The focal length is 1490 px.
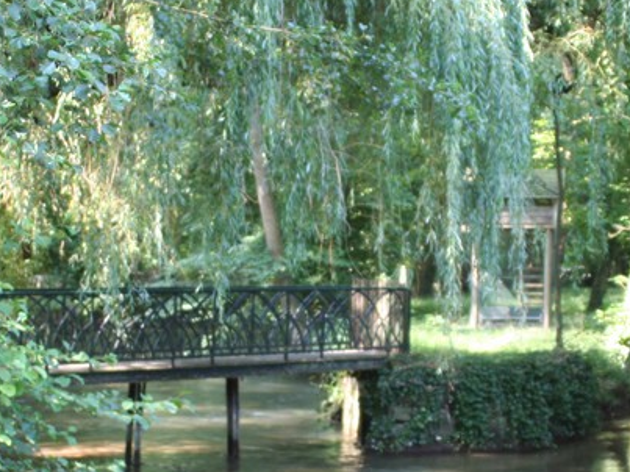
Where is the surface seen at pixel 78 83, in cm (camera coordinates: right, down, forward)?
(-128, -82, 818)

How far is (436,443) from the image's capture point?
64.0ft

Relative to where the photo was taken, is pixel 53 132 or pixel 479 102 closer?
pixel 53 132

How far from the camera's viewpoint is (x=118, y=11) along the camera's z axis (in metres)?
11.2

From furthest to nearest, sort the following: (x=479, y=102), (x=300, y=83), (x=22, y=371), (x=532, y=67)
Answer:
(x=532, y=67) > (x=479, y=102) > (x=300, y=83) > (x=22, y=371)

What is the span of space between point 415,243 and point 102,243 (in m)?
5.99

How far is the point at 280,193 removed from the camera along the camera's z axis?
12582 mm

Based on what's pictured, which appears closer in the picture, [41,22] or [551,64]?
[41,22]

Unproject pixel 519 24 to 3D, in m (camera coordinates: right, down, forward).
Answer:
(2.09, -2.16, 15.38)

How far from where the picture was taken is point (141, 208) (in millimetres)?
11577

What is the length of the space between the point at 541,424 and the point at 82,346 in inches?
260

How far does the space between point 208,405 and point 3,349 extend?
16.0 meters

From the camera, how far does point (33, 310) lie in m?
16.1

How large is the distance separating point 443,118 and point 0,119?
664cm

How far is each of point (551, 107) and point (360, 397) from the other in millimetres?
4700

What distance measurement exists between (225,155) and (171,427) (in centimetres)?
1071

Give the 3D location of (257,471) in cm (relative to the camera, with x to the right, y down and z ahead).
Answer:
(-70, 284, 1790)

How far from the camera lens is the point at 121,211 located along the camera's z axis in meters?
11.6

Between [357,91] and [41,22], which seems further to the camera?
[357,91]

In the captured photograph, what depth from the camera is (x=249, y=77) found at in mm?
11454

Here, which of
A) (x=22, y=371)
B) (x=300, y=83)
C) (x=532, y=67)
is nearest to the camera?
(x=22, y=371)

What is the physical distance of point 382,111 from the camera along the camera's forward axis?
1154 centimetres

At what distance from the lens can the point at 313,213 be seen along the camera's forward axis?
12.8 meters
